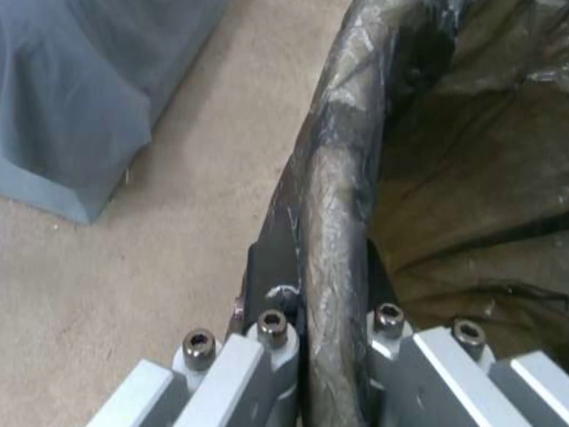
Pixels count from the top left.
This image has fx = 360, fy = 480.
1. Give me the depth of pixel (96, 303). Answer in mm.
511 millimeters
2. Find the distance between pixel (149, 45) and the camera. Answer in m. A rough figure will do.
0.53 meters
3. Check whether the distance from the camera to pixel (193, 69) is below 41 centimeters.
no
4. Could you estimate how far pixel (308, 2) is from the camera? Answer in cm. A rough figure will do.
98 centimeters
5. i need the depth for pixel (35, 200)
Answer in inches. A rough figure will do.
22 inches
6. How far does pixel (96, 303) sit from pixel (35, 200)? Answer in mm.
183 millimeters
